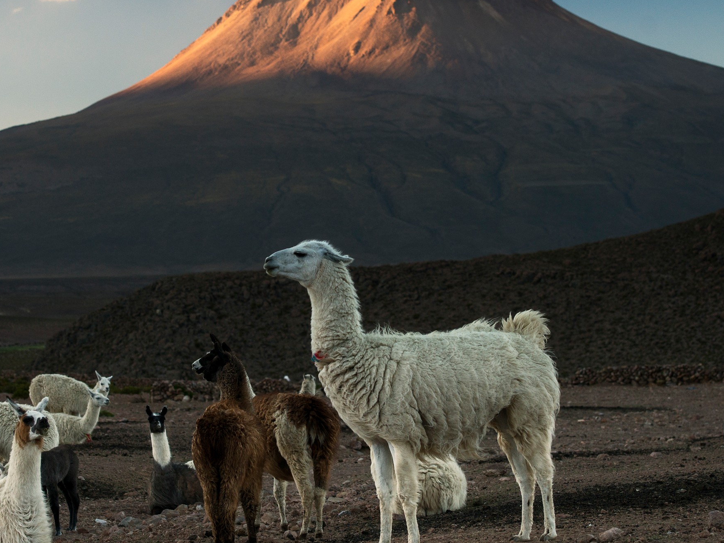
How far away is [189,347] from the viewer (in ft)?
123

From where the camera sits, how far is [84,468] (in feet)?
47.2

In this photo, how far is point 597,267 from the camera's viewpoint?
137 feet

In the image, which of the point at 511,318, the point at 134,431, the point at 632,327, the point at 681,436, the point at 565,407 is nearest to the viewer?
the point at 511,318

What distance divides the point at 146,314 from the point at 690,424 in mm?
26629

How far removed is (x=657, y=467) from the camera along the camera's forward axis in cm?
1217

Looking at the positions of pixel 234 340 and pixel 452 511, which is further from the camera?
pixel 234 340

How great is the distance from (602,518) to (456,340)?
2266 millimetres

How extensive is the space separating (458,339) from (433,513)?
9.05ft

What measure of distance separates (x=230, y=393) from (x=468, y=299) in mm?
31281

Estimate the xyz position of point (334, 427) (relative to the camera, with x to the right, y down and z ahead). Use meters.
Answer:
(-0.30, 1.65, 9.67)

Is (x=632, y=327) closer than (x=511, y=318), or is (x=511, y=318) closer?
(x=511, y=318)

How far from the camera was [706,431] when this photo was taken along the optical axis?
17.1m

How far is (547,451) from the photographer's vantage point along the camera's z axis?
27.7 feet

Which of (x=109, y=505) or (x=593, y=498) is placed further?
(x=109, y=505)

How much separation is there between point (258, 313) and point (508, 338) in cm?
3186

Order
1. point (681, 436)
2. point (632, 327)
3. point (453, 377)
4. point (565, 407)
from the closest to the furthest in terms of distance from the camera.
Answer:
1. point (453, 377)
2. point (681, 436)
3. point (565, 407)
4. point (632, 327)

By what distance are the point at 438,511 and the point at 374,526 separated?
84cm

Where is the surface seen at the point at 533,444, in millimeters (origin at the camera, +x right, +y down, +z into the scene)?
(1553, 1568, 8410)

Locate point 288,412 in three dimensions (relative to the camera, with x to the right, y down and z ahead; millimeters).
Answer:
(-780, 1482, 9592)

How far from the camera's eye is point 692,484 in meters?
10.3

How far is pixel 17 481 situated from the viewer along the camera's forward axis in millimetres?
8237

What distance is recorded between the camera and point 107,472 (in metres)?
14.4
